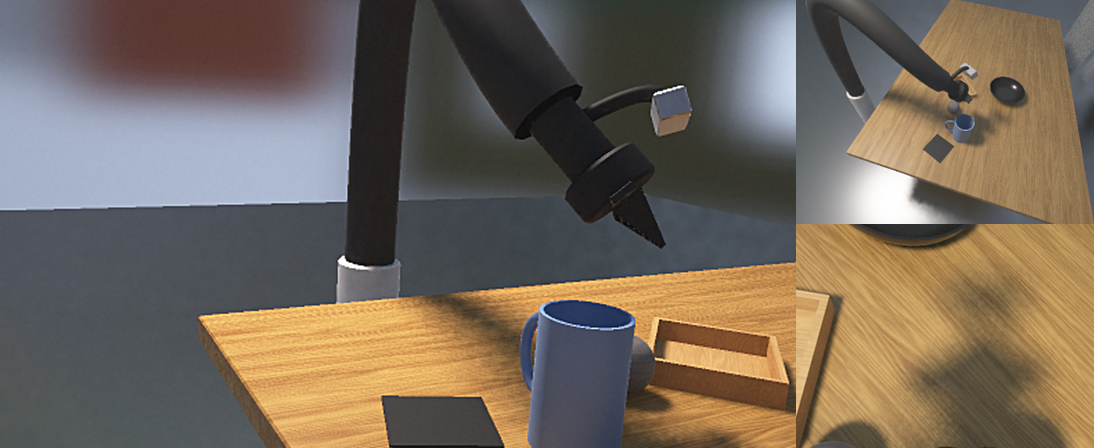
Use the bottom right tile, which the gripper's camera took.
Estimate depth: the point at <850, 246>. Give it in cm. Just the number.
29.9
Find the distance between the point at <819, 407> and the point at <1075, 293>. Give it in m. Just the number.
0.298
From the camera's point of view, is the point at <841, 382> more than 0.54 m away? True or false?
false
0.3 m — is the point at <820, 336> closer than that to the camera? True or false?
true
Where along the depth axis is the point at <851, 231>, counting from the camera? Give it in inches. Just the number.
12.1
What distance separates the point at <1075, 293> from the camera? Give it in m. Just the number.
0.332
